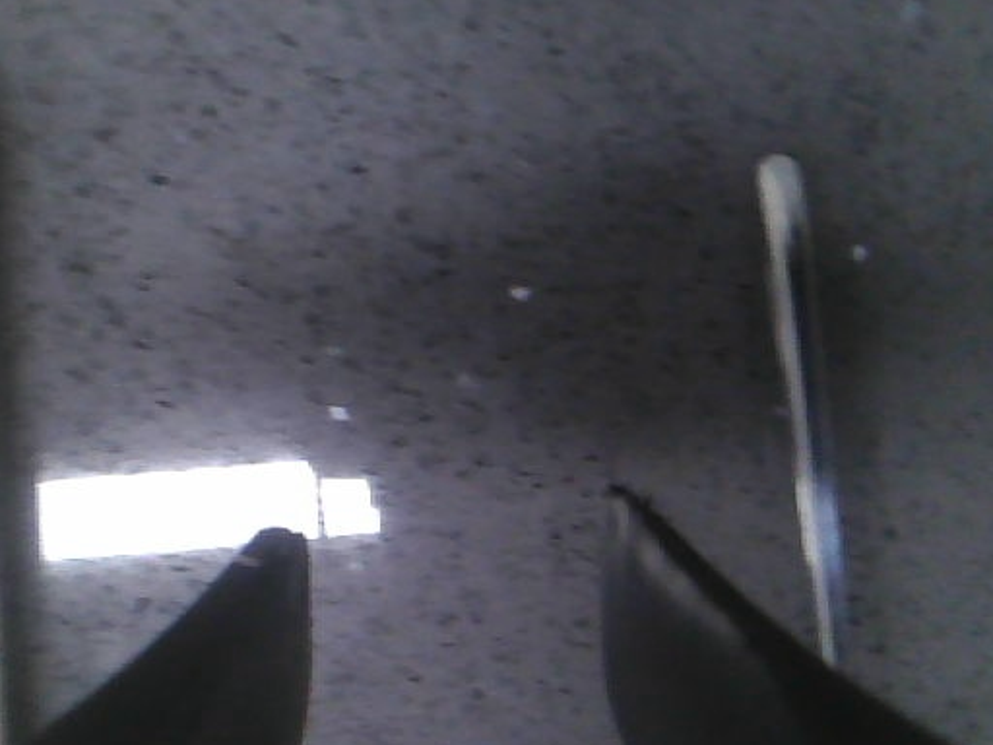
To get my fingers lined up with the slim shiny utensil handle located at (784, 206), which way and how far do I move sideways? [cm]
6.7cm right
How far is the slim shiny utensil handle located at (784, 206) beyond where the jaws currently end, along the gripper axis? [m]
approximately 0.099m
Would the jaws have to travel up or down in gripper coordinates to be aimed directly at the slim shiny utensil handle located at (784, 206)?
up
